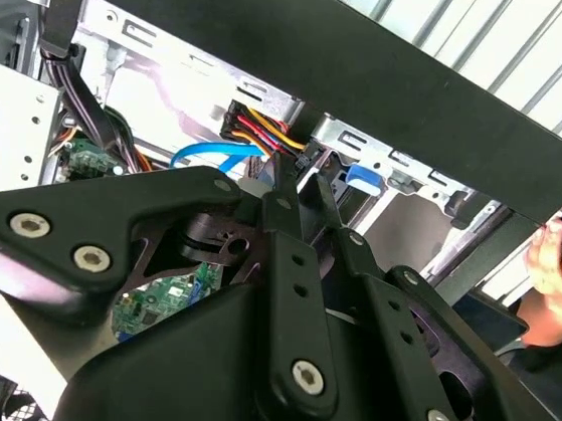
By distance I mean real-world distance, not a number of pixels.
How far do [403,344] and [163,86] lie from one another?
11.41 inches

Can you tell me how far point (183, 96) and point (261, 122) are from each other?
17.6cm

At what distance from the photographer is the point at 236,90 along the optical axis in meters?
0.151

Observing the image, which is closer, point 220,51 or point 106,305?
point 106,305

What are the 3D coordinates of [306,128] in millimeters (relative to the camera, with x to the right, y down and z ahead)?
(10, -33, 162)

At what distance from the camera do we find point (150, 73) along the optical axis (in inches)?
12.19

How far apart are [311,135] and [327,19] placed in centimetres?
4.5

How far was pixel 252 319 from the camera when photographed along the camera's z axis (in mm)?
83

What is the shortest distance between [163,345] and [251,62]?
0.107 meters

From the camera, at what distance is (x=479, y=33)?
30.7 cm

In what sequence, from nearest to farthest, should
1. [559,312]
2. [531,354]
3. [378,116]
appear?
[378,116] → [559,312] → [531,354]

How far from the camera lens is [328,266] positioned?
13.2cm

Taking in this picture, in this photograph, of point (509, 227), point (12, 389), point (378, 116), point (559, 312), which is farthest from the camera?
point (559, 312)

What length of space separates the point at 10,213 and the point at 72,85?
14.1cm

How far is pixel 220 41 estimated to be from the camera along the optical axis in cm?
13.8

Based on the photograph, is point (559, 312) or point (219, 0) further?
point (559, 312)

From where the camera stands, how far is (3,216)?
6.8 centimetres

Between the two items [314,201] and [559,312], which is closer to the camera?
[314,201]

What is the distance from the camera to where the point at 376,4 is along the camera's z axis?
0.289 m

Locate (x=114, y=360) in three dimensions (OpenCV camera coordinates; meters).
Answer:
(-0.026, 0.023, 0.061)

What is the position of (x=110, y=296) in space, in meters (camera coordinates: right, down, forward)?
(-0.031, 0.015, 0.070)

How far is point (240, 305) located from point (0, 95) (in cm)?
14.0

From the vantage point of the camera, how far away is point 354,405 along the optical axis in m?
0.076
